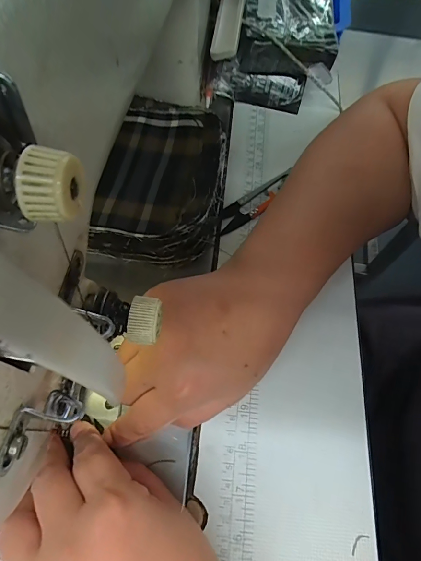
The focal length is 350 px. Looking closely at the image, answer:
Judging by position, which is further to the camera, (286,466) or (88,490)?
(286,466)

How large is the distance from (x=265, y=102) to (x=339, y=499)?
1.159 ft

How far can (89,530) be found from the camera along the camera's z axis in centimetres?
16.0

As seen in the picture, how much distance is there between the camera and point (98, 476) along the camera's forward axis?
0.183 metres

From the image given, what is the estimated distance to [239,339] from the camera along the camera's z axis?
0.665 feet

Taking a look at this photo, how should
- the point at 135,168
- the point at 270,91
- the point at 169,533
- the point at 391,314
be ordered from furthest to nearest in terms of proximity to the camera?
the point at 391,314 > the point at 270,91 > the point at 135,168 > the point at 169,533

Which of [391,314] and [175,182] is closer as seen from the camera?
[175,182]

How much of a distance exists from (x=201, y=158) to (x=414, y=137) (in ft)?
0.526

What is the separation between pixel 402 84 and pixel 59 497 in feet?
1.208

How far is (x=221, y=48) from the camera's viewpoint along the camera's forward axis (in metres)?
0.299

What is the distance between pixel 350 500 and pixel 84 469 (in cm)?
17.0

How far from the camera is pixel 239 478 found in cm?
23.6

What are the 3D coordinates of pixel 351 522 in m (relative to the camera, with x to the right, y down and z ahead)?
(0.090, 0.155, 0.227)

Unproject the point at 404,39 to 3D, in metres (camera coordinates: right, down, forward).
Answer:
(0.407, -0.505, 0.724)

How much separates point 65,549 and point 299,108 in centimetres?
38.9

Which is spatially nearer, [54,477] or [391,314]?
[54,477]

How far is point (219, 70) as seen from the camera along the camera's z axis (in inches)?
13.52

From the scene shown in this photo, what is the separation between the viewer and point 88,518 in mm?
163

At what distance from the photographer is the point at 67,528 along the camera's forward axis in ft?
0.536

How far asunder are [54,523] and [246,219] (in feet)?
0.809

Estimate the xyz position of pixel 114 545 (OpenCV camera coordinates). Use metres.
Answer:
(-0.042, 0.117, 0.159)

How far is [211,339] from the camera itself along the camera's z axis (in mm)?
199

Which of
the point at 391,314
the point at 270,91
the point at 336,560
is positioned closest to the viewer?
the point at 336,560
